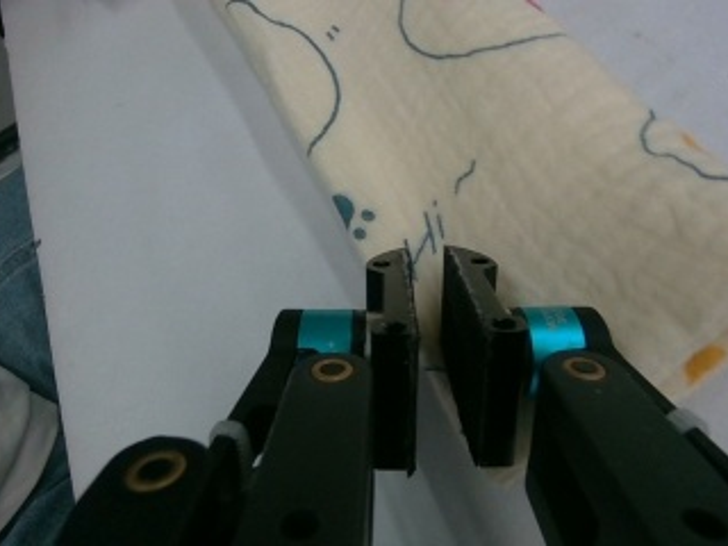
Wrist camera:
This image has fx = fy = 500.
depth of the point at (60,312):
15.7 cm
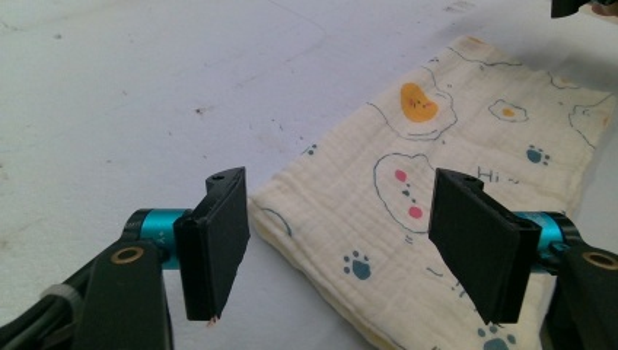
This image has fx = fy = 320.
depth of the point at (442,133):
22.8 cm
